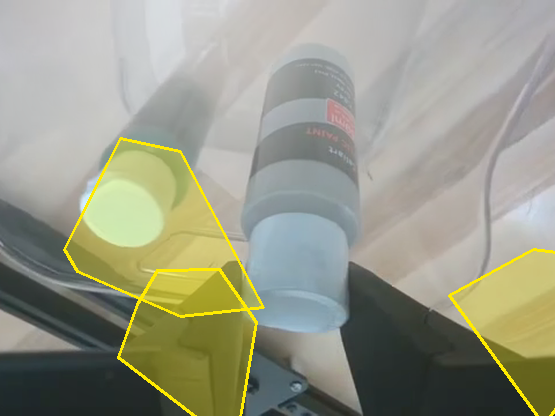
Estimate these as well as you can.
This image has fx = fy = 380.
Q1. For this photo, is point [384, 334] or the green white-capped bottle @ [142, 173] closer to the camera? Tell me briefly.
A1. Point [384, 334] is closer to the camera.

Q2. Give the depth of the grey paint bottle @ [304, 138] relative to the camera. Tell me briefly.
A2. The grey paint bottle @ [304, 138] sits about 10.8 cm away.

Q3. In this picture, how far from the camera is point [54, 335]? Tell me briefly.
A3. Approximately 27.8 cm.

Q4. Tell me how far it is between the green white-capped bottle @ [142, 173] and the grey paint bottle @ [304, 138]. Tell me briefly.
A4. I get 5.3 cm.

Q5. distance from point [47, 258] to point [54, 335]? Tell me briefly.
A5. Close to 6.6 cm.

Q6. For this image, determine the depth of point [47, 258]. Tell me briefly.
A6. Point [47, 258] sits about 25.8 cm away.

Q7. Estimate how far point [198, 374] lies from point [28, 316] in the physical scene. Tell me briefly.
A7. About 28.7 cm, straight-line.

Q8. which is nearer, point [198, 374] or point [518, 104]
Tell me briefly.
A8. Point [198, 374] is closest.

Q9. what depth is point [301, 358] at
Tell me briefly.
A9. That's 33.0 cm.

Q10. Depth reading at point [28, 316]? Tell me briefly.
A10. About 26.8 cm.

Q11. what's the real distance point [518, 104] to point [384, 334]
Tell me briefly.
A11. 19.1 cm or so.

